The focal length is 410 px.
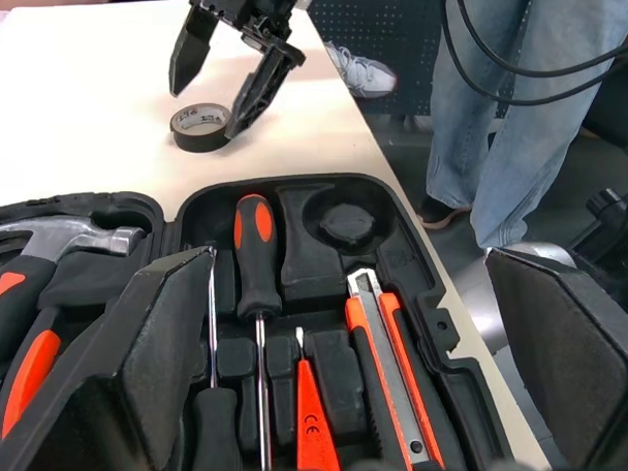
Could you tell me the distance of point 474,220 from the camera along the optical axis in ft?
3.300

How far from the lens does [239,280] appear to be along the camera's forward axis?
0.237 meters

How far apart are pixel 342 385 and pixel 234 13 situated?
0.253 m

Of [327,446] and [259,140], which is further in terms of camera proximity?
[259,140]

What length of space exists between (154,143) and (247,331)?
0.646 feet

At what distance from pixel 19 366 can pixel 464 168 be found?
1.082 m

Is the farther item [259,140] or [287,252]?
[259,140]

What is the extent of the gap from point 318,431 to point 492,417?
74 mm

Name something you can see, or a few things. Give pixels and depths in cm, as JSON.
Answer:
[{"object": "orange tester screwdriver", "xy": [315, 420], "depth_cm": 17.7}, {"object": "utility knife", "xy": [385, 352], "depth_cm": 20.1}]

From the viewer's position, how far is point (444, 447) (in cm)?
17.0

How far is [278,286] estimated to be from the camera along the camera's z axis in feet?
0.751

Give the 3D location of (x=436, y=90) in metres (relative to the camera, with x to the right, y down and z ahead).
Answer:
(0.303, -0.360, 1.008)

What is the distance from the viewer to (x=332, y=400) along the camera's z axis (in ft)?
0.595

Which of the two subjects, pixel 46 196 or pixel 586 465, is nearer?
pixel 586 465

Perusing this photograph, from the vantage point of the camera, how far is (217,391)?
0.603ft

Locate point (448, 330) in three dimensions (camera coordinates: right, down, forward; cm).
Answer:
(6.5, 4.6, 19.7)

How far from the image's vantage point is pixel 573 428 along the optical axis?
68mm

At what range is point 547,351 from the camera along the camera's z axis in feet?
0.247
